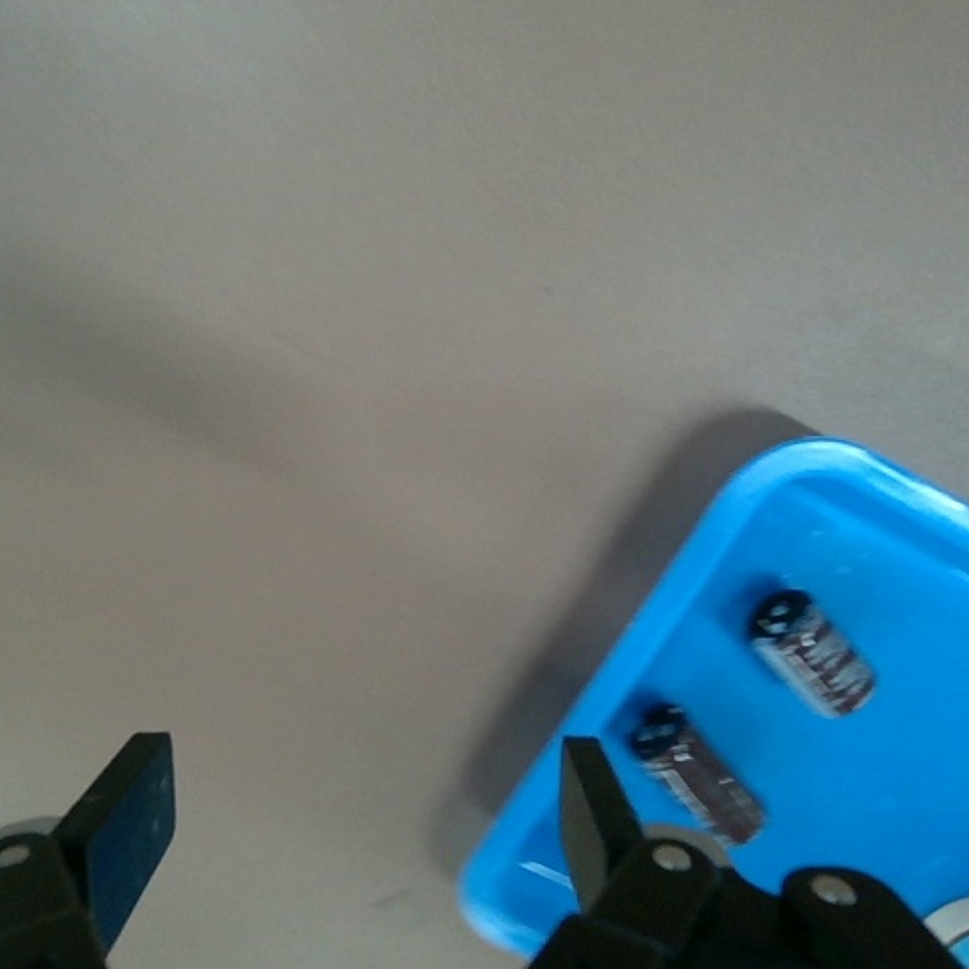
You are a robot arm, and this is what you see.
check: width of the dark cylindrical capacitor near <671, 745> < 0.05 metres?

yep

Estimate the actual length of the dark cylindrical capacitor near <671, 745>. Report lengths in metres. Answer in a sentence.

At full length, the dark cylindrical capacitor near <671, 745> measures close to 0.07 metres.

how far away is the dark cylindrical capacitor near <671, 745> from the camera in this shot
Report lengths in metres. Answer in a sentence.

From the viewpoint of this photo, the dark cylindrical capacitor near <671, 745> is 0.32 metres away.

